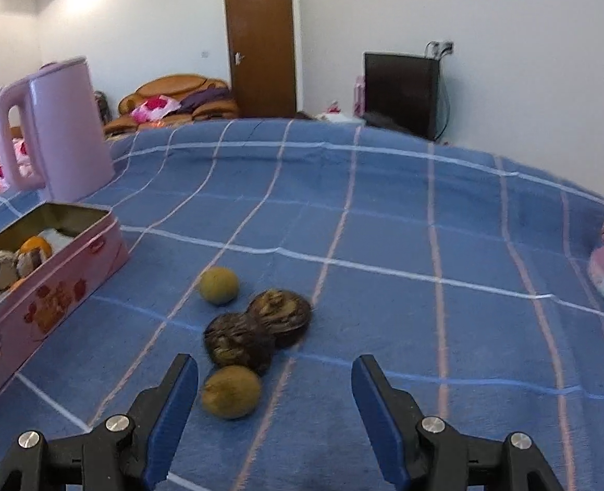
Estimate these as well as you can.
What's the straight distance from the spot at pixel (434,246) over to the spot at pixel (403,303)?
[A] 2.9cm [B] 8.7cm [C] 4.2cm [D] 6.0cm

B

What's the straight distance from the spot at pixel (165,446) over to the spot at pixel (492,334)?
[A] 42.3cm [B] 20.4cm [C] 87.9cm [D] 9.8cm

B

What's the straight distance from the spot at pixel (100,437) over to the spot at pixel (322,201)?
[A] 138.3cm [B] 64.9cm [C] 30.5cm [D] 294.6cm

C

